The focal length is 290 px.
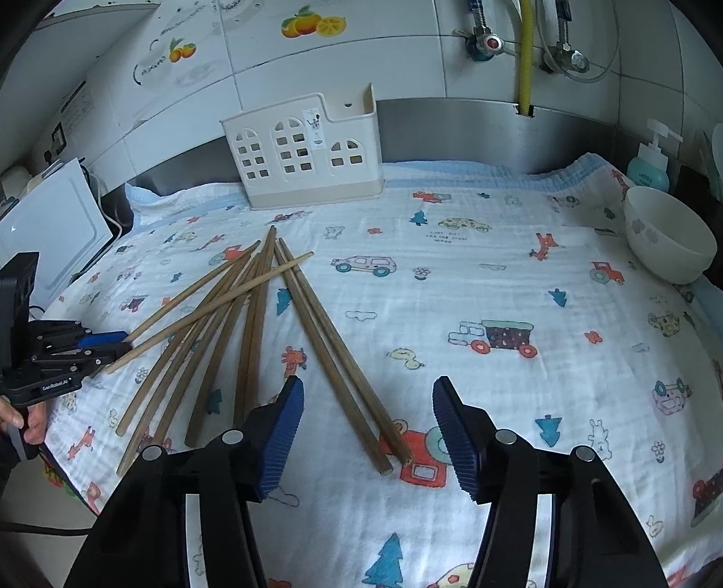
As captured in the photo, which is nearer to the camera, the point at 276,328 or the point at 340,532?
the point at 340,532

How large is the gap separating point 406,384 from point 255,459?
10.5cm

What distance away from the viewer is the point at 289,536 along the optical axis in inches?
3.84

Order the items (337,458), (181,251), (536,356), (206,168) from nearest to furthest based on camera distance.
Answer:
(337,458)
(536,356)
(181,251)
(206,168)

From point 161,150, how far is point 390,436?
64.6cm

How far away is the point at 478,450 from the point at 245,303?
208mm

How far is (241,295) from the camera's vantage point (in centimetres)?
23.2

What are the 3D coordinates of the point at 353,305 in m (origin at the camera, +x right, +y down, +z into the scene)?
(-0.006, 0.008, 0.208)

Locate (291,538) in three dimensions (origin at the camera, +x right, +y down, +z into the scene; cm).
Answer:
(-3.4, 11.5, 9.7)

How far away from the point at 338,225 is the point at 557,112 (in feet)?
1.262

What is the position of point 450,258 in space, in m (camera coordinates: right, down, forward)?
(0.074, -0.030, 0.232)

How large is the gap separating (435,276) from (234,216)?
1.007 ft

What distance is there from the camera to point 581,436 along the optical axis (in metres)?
0.107

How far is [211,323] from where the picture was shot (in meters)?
0.213

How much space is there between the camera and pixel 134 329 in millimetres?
233

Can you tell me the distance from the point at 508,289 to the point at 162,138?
0.642 m

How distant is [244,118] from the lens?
0.280 m

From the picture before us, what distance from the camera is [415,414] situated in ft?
0.461

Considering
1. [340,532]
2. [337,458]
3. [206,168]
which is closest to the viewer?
[340,532]

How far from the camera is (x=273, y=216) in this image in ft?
1.155

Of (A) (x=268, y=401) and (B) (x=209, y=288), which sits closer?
(A) (x=268, y=401)

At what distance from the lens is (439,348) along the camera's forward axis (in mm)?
169
